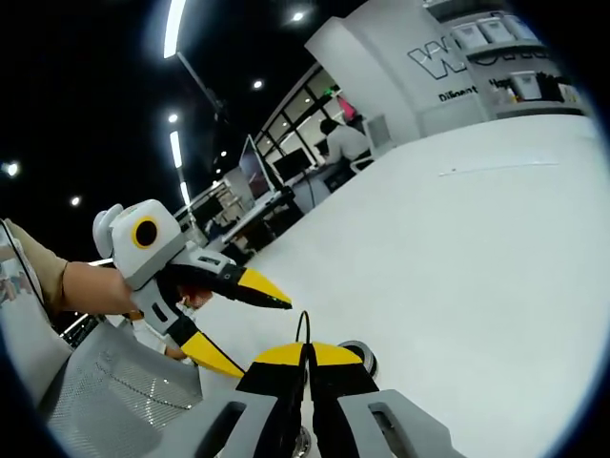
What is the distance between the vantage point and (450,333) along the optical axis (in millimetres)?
116

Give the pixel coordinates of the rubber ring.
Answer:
[305,329]

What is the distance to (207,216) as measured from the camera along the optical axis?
306.3 cm

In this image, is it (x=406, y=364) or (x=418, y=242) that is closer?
(x=406, y=364)

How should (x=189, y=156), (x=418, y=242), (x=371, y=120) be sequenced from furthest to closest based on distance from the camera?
(x=189, y=156) → (x=371, y=120) → (x=418, y=242)

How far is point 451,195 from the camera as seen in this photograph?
0.270 meters

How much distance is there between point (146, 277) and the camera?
0.136 meters

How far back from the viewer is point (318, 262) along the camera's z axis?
0.344 meters

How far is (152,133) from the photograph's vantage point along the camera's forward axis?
5.990 feet

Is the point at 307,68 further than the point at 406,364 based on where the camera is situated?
Yes

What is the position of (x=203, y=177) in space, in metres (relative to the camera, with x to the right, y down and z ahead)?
(-2.456, -1.519, 4.153)

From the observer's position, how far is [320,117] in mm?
3157

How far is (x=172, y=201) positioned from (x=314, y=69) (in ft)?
13.131

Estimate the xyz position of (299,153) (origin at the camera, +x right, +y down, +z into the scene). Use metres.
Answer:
(-0.104, -1.194, 2.525)

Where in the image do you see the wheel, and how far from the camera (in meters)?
[371, 356], 0.127 meters

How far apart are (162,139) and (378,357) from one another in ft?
11.008

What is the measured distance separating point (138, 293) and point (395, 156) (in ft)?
2.998

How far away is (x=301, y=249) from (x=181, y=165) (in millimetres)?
3492

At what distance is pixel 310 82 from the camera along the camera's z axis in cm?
271.9
